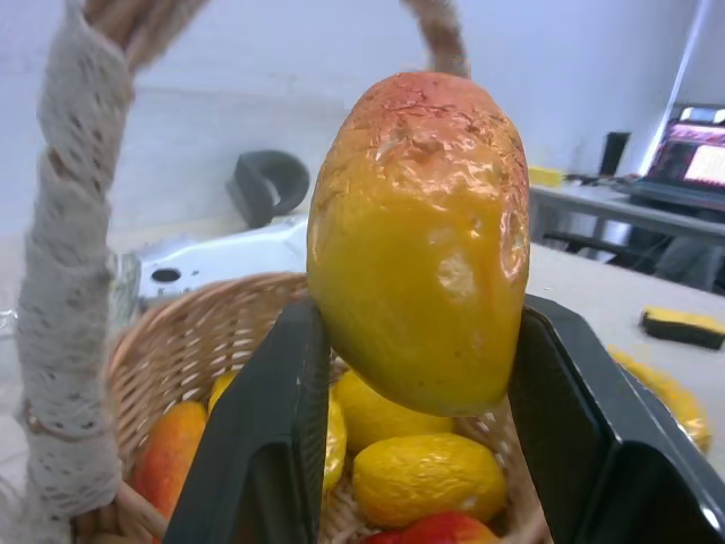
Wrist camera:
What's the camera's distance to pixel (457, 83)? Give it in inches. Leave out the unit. 4.2
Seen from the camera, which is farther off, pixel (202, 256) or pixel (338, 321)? pixel (202, 256)
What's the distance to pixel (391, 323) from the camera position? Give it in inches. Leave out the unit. 3.1
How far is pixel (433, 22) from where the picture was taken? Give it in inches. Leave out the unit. 6.4
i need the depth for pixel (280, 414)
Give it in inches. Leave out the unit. 2.4
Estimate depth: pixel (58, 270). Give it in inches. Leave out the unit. 4.0
